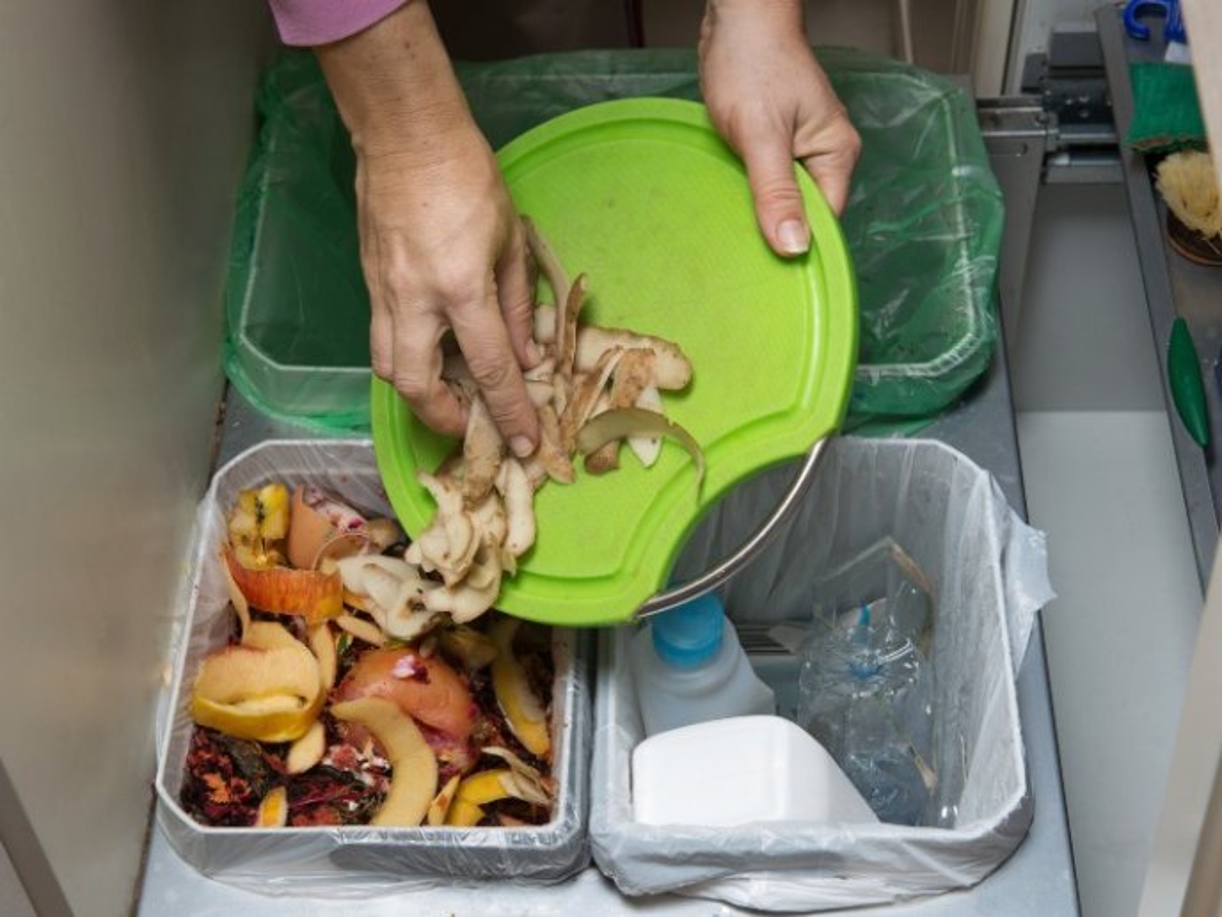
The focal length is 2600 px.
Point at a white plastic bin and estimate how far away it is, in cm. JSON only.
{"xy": [963, 688], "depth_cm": 161.2}
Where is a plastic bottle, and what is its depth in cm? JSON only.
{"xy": [871, 713], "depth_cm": 170.3}
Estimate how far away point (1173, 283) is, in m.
1.776
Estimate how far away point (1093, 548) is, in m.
2.097
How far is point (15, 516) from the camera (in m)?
1.364
